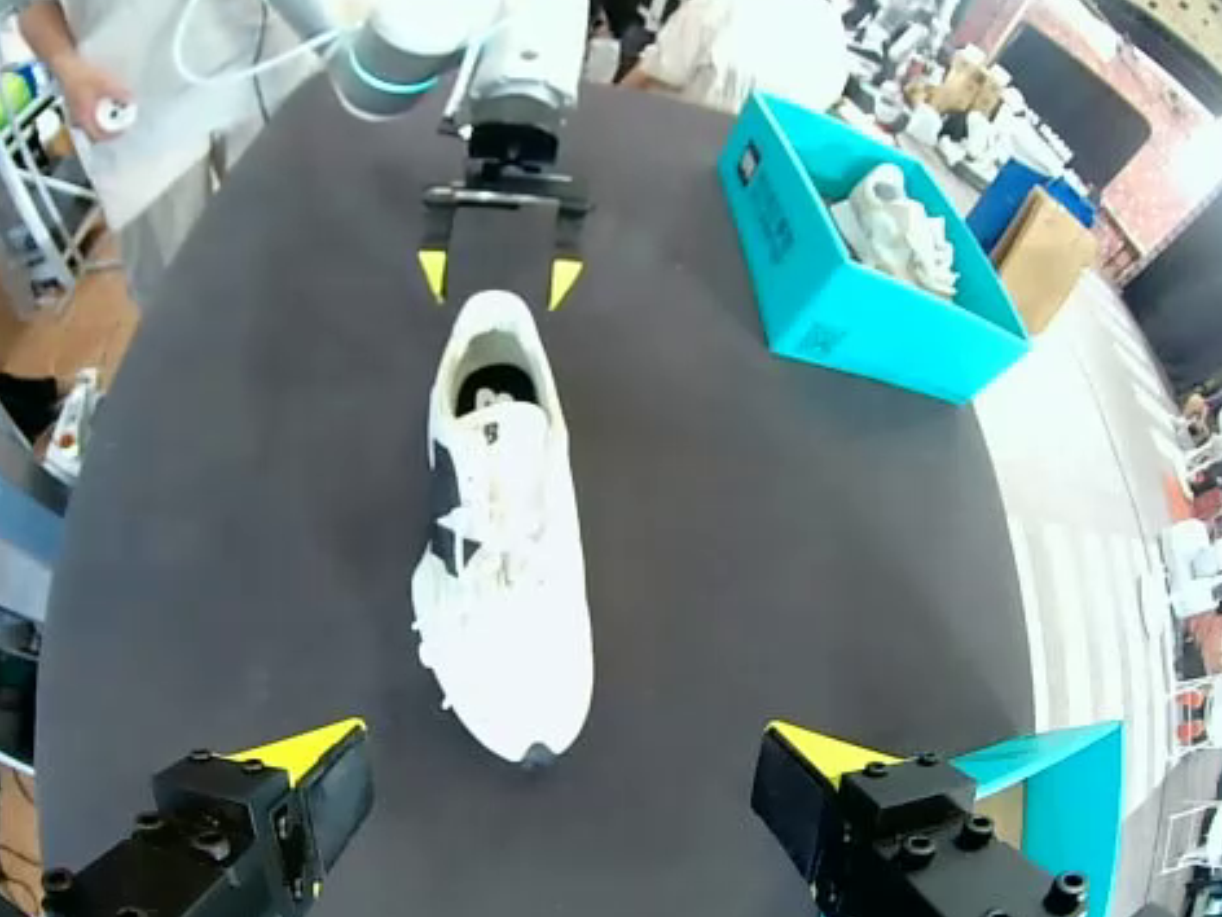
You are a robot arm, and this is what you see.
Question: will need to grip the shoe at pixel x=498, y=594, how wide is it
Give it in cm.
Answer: 8.8 centimetres

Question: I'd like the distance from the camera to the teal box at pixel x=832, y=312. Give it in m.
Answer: 0.430 metres

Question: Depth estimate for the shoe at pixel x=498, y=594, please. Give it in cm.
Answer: 29.6 centimetres

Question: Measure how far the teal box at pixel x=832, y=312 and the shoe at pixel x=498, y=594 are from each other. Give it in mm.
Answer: 391 millimetres

